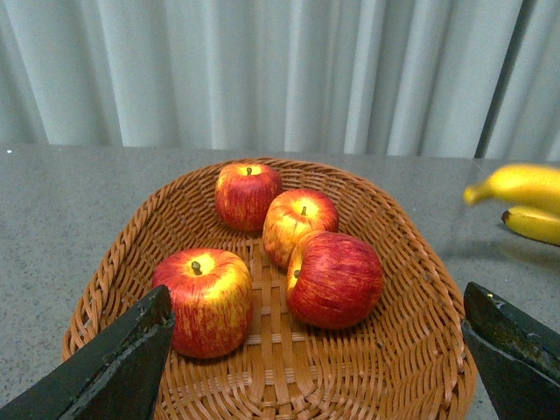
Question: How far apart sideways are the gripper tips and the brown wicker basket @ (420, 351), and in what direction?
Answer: right 7.8 cm

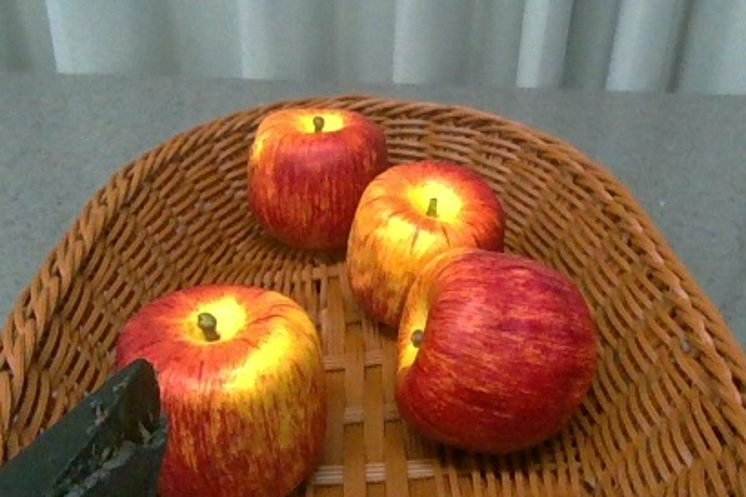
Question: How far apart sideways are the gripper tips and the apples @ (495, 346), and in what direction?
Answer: right 2.6 cm

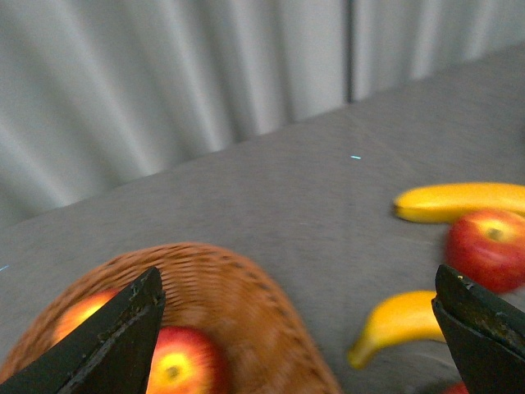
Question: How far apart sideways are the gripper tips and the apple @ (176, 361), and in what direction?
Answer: left 6.8 cm

